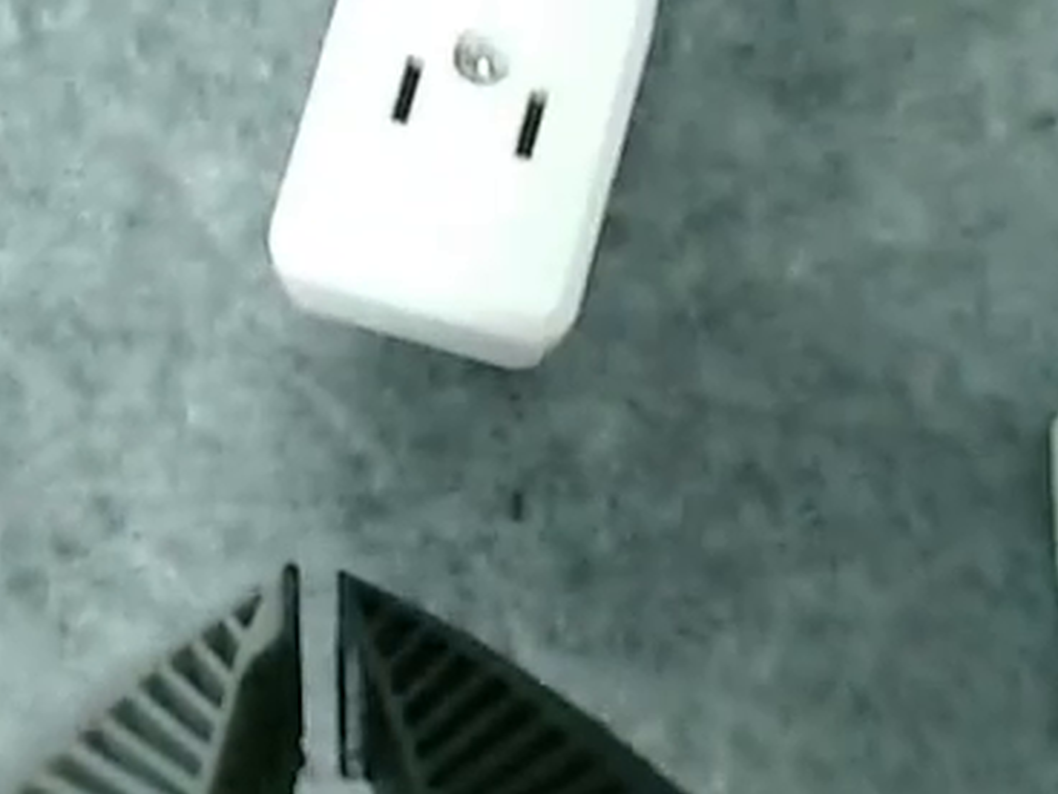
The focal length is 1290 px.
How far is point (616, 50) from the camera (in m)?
0.122
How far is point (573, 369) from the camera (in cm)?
14.3
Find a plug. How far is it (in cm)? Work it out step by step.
Location: (484, 56)
Opposite edges: (335, 12), (634, 95)
Apparent size = sqrt((634 - 335)**2 + (95 - 12)**2) = 310 px
Real size ~ 2.9 cm
Distance = focal length * real size / apparent size = 1290 * 2.9 / 310 = 12.1 cm
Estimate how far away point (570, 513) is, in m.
0.144
